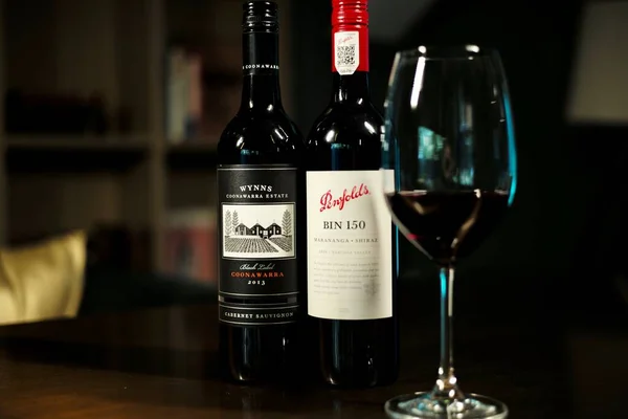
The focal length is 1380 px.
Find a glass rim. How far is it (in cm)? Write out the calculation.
Position in the image: (447, 51)
Edge pixels: (397, 53), (497, 51)
Apparent size = sqrt((497 - 397)^2 + (53 - 51)^2) = 100 px
Physical size ≈ 6.9 cm
Distance = focal length * physical size / apparent size = 1380 * 6.9 / 100 = 95.2 cm
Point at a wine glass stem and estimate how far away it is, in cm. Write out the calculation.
Position in the image: (446, 339)
Edge pixels: (446, 267), (447, 398)
Apparent size = sqrt((447 - 446)^2 + (398 - 267)^2) = 131 px
Physical size ≈ 9.0 cm
Distance = focal length * physical size / apparent size = 1380 * 9.0 / 131 = 94.8 cm
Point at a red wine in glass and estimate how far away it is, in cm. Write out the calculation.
Position in the image: (447, 220)
Edge pixels: (395, 221), (502, 217)
Apparent size = sqrt((502 - 395)^2 + (221 - 217)^2) = 107 px
Physical size ≈ 7.5 cm
Distance = focal length * physical size / apparent size = 1380 * 7.5 / 107 = 96.7 cm
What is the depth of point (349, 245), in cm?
100.0
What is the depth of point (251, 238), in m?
1.015
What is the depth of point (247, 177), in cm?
101.5
